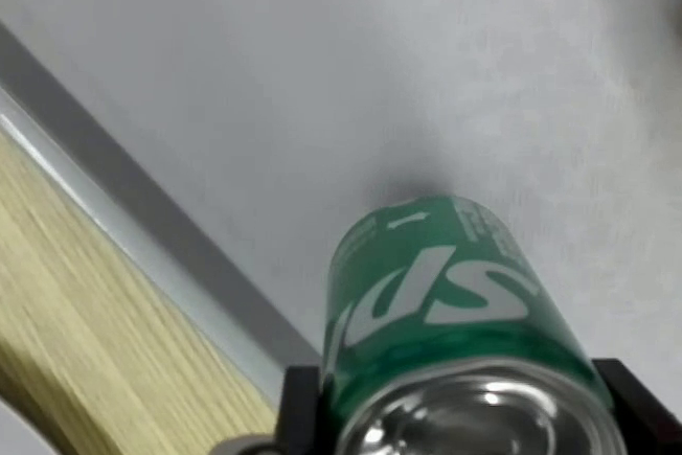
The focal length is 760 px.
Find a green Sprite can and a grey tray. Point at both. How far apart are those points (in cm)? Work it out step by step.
Green Sprite can: at (479, 453), depth: about 14.0 cm
Grey tray: at (243, 94), depth: about 24.4 cm
Offset across the image: about 11.0 cm
Depth offset = 24.4 - 14.0 = 10.4 cm
Straight-line distance = sqrt(offset across the image^2 + depth offset^2) = sqrt(11.0^2 + 10.4^2) = 15.1 cm
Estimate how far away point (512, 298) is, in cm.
15.3
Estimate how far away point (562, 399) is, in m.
0.135
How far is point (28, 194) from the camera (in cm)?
26.2
